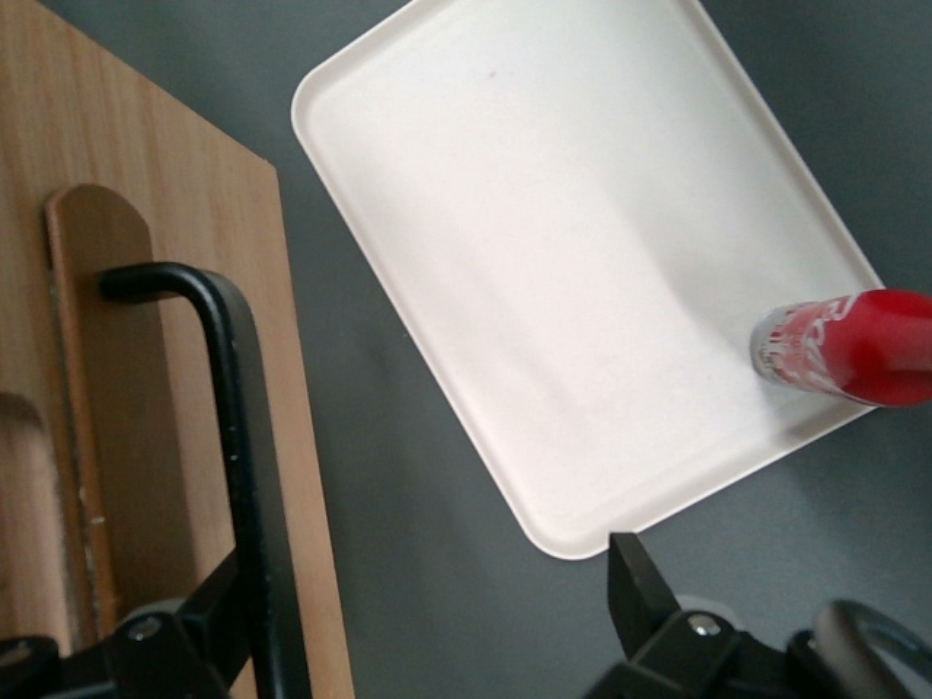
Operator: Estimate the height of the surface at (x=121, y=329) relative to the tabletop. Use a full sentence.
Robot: The surface at (x=121, y=329) is 0.262 meters above the tabletop.
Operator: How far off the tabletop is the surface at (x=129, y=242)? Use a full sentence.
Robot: Relative to the tabletop, the height of the surface at (x=129, y=242) is 0.253 meters.
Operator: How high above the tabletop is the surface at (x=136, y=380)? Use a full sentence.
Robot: Measured up from the tabletop, the surface at (x=136, y=380) is at 0.260 meters.
